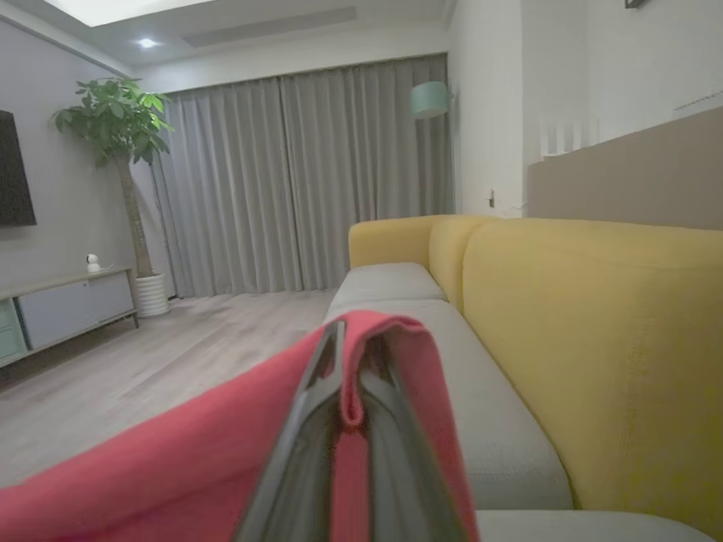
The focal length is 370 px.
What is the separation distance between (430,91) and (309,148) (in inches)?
50.01

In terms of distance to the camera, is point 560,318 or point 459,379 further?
point 459,379

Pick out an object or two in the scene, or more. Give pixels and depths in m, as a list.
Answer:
- sofa (617,338): 0.505 m

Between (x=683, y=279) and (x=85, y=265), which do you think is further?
(x=85, y=265)

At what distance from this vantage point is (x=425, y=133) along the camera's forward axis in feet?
11.740

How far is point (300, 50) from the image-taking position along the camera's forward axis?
3527 mm

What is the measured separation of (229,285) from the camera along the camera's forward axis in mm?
3976

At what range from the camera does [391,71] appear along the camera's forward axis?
3.515 m

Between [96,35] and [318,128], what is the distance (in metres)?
1.962

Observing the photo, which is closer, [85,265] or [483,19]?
[483,19]

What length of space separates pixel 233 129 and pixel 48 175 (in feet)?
5.459

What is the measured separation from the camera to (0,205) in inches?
82.68

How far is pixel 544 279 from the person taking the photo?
2.408ft

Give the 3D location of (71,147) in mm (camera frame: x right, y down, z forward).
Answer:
(-2206, -948, 2763)

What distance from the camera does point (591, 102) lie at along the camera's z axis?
5.277 ft

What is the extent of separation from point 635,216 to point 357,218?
9.609 ft

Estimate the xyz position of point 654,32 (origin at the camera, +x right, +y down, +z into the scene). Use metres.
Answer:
(0.927, -0.754, 1.210)

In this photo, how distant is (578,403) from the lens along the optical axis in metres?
0.579
